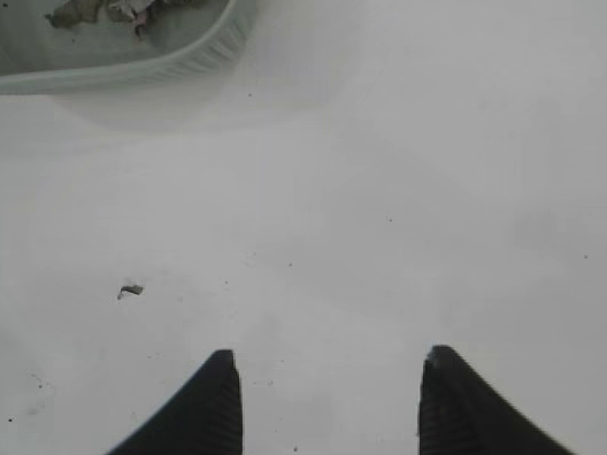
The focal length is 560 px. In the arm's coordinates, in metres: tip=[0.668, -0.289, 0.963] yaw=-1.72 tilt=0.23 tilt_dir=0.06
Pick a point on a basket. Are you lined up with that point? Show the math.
Basket: pixel (14, 54)
Spot straight below the gripper: (335, 227)
Gap right in the picture: about -0.156 m
Gap up in the picture: about 0.084 m
Picture right, in the arm's axes = (cos(yaw), sin(yaw)) = (cos(-1.72), sin(-1.72)) = (-0.149, -0.989)
Picture up, in the arm's axes = (-sin(yaw), cos(yaw)) = (0.989, -0.149)
Move = gap right * picture right + gap up * picture up = -0.156 * (-0.149, -0.989) + 0.084 * (0.989, -0.149) = (0.106, 0.142) m
Target = tip + move = (0.668, -0.289) + (0.106, 0.142) = (0.774, -0.147) m
Length of the move = sqrt(0.106^2 + 0.142^2) = 0.177 m
Lined up (within 0.02 m)? 0.177 >= 0.02, so no
